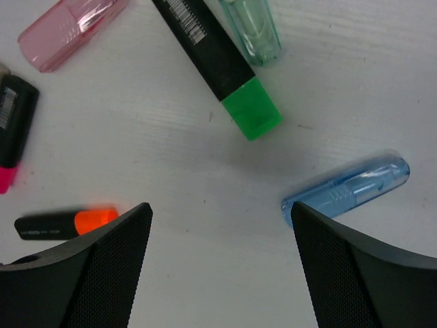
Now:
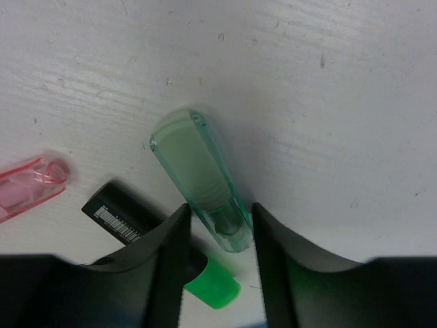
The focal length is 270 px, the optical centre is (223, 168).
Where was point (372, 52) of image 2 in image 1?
out of view
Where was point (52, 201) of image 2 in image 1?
[114, 27]
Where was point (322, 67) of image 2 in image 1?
out of view
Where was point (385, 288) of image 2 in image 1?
on the gripper
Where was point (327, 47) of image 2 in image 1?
out of view
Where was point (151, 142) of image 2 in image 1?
out of view
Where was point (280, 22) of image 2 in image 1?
out of view
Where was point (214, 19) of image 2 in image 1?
out of view
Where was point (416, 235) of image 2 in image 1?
out of view
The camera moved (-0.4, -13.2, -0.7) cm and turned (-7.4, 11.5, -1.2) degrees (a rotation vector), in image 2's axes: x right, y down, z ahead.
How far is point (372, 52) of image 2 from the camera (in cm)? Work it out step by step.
In image 1: out of view, so can't triangulate
Estimated depth ≈ 11.0 cm
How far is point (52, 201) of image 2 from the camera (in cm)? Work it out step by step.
In image 1: (114, 27)
Lens distortion: small
With the camera's turn undone = (114, 27) rotated by (7.4, -11.5, 1.2) degrees = (35, -45)
Parallax in y = -45 - 201 = -246 px
Pixels from centre = -45 - 168 = -213 px
Depth = (focal length * move down - pixels from centre * move ahead) / parallax = (270 * (-13.2) - (-213) * (-0.7)) / (-246) = (-3564 - 149.1) / (-246) = -3713.1 / (-246) = 15.1 cm
